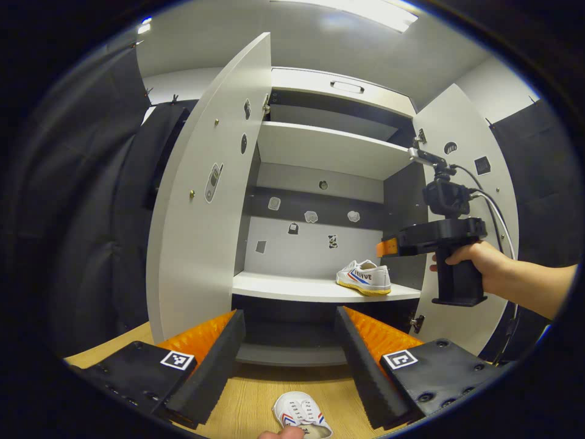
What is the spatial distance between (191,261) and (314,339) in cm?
51.1

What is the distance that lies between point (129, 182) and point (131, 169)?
0.07 meters

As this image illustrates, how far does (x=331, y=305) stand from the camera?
629mm

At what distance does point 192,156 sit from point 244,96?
18.0 centimetres

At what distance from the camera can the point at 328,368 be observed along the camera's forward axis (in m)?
0.36

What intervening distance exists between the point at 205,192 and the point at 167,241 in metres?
0.08

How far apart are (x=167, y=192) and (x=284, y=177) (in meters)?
0.57

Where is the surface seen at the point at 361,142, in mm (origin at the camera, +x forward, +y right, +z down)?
(481, 192, -242)

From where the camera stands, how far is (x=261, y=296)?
1.166 ft

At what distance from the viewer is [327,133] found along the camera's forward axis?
18.47 inches

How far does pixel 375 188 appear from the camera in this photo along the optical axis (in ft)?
2.28

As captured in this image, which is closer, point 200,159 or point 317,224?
point 200,159

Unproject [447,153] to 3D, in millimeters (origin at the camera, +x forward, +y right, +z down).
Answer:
(334, 375, -184)

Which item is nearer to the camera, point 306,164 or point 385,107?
point 385,107

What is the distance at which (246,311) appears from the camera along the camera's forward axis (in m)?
0.60

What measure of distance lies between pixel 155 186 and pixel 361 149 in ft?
3.05

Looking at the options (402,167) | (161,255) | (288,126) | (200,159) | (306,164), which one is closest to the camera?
(161,255)

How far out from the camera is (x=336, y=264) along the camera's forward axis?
656mm

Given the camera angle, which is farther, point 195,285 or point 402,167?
point 402,167

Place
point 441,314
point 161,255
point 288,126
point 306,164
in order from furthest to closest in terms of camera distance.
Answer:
point 306,164, point 288,126, point 441,314, point 161,255

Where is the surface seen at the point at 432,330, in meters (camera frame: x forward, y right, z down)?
(0.287, 0.322, 0.285)

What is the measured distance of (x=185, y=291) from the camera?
15.2cm

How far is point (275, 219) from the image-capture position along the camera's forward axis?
2.144 feet
